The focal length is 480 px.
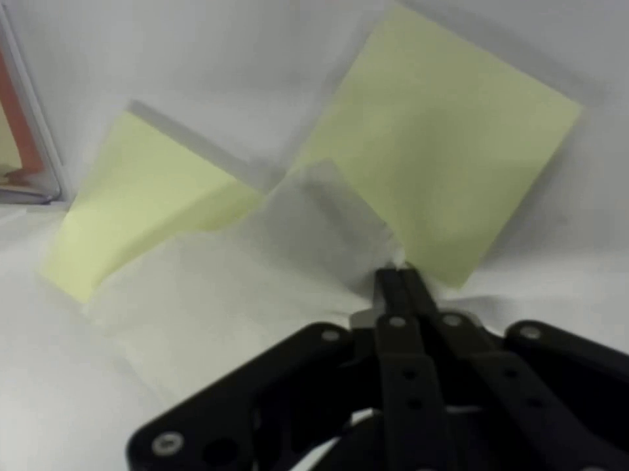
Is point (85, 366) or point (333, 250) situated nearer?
point (333, 250)

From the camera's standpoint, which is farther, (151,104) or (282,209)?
(151,104)

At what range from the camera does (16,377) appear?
0.216 m

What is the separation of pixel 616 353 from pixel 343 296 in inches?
3.24

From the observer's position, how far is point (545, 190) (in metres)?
0.173

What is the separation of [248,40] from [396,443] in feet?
0.533

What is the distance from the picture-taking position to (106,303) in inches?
7.42

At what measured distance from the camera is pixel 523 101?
0.535ft

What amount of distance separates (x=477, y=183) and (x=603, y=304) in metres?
0.064

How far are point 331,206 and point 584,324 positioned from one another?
0.332 ft

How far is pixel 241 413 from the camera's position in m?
0.093

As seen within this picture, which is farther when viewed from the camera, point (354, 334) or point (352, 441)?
point (354, 334)

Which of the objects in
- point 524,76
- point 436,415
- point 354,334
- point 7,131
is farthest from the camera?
point 7,131

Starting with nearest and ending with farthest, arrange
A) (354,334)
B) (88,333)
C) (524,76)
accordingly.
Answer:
(354,334)
(524,76)
(88,333)

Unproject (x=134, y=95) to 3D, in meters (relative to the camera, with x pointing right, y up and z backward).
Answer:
(-0.074, 0.058, -0.197)

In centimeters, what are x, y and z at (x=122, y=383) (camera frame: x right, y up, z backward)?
(-8.3, -6.4, -20.7)

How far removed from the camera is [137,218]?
7.48 inches

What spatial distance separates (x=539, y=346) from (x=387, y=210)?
0.237 ft

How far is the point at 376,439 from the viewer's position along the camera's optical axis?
87 millimetres

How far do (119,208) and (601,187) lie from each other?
0.590 feet

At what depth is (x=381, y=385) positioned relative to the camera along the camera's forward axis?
95 millimetres

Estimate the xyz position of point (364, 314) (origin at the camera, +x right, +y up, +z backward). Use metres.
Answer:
(0.017, -0.027, -0.165)

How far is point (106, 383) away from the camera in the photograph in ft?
0.683
